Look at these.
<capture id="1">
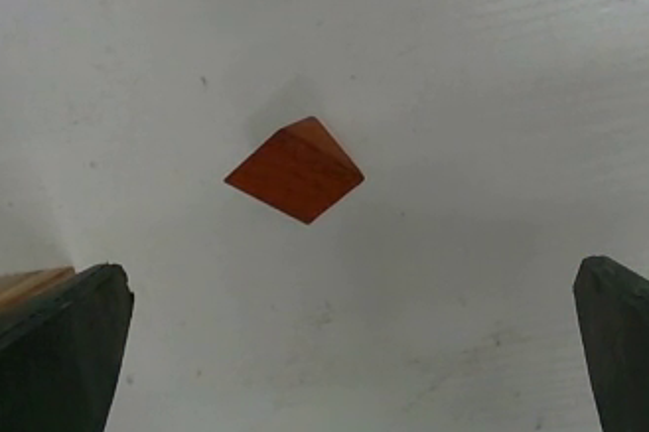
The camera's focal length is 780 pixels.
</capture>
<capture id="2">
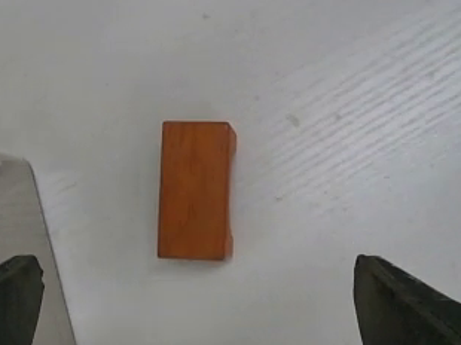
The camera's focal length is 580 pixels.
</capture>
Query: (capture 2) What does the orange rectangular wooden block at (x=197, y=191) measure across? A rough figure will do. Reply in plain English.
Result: Somewhere near 1 in.
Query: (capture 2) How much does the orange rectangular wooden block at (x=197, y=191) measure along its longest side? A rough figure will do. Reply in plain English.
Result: 2 in end to end.
